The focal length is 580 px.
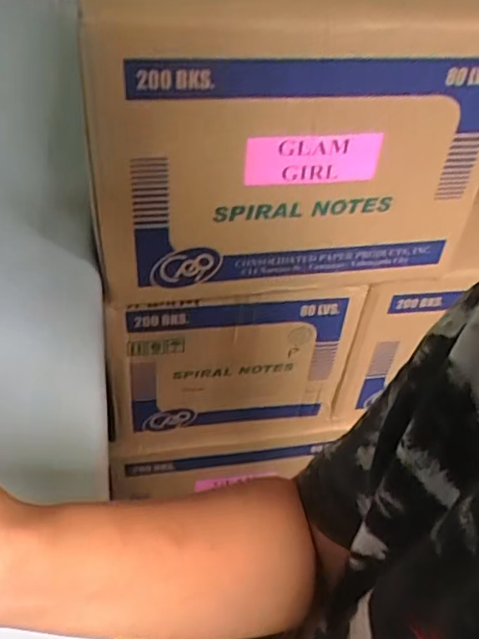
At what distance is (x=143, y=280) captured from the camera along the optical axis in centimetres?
62.9

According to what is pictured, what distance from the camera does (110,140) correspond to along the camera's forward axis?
0.514 m

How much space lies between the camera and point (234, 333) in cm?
74.0

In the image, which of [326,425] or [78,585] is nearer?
[78,585]

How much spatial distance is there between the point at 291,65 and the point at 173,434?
548mm

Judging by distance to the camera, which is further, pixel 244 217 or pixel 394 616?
pixel 244 217

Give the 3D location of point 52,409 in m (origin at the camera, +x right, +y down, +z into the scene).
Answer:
(-0.181, 0.088, 0.566)

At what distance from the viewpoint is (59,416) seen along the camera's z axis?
56.7 centimetres

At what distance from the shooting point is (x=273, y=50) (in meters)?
0.495

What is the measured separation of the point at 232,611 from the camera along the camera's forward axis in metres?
0.282

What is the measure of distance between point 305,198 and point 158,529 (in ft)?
1.379

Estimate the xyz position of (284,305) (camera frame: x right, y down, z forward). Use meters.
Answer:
(0.057, -0.018, 0.725)

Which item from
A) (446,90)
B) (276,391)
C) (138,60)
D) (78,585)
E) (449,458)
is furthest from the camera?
(276,391)

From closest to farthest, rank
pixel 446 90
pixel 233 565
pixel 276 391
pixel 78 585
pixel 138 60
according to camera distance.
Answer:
pixel 78 585
pixel 233 565
pixel 138 60
pixel 446 90
pixel 276 391

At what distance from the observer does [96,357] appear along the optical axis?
57.1cm

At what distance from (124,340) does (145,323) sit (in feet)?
0.123

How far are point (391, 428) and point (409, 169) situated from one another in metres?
0.406

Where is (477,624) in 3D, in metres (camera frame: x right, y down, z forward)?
(0.088, 0.112, 0.213)

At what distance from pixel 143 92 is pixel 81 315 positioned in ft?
0.719

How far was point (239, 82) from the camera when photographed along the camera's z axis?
0.505m

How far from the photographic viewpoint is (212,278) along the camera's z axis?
25.39 inches

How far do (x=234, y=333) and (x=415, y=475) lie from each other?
491mm

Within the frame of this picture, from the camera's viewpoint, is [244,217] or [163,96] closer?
[163,96]
